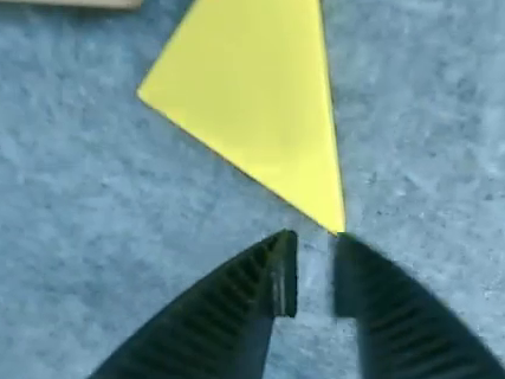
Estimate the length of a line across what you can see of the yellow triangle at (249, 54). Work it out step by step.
True size ≈ 4.4 cm
Edge pixels: (154, 65), (323, 46)
Size in the image = √((323 − 154)² + (65 − 46)²) = 170 px
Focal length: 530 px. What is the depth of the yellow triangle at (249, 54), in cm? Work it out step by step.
Distance from the camera = focal length × true size ÷ size in the image = 530 × 4.4 ÷ 170 = 13.7 cm
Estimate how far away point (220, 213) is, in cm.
16.5
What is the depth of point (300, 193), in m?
0.154
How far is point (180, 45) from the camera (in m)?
0.134
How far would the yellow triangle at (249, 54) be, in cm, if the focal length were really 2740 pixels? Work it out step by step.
Distance from the camera = focal length × true size ÷ size in the image = 2740 × 4.4 ÷ 170 = 70.9 cm
